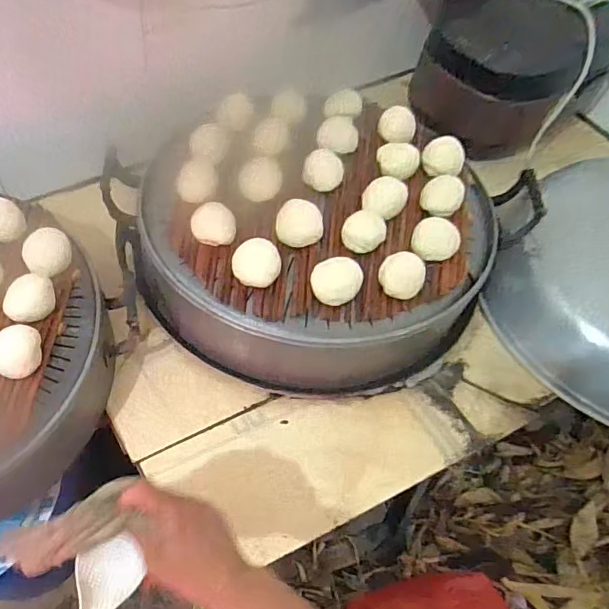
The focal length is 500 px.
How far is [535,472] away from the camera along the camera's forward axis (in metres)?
1.136

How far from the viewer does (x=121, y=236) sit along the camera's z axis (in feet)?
2.733

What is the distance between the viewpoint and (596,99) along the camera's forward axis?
126.4cm

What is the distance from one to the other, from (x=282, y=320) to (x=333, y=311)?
0.232ft

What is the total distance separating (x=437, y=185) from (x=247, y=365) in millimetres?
389

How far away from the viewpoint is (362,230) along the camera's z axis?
781 mm

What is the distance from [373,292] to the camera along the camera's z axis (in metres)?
0.741

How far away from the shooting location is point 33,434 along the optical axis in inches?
20.81

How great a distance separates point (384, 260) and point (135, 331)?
0.354 meters

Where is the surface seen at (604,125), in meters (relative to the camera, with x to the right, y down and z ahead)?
(0.617, -0.354, 1.338)

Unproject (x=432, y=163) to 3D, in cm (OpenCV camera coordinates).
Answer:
(18.5, -20.5, 90.5)

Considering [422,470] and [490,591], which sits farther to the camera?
[490,591]

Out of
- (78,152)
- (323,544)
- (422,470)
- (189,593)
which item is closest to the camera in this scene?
(189,593)

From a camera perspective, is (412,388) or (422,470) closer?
(422,470)

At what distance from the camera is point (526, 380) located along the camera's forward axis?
0.848 meters

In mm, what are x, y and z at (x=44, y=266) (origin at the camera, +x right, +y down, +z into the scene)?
(-350, -52, 642)

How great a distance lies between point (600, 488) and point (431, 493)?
1.035ft

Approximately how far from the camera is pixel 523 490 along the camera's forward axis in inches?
44.62

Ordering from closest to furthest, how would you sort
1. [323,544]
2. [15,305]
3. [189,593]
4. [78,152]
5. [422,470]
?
[189,593]
[15,305]
[422,470]
[78,152]
[323,544]

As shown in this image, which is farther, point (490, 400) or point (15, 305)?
point (490, 400)

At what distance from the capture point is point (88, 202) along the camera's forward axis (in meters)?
0.953

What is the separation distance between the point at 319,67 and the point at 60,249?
75.7 centimetres

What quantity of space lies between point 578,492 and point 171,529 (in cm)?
99.6
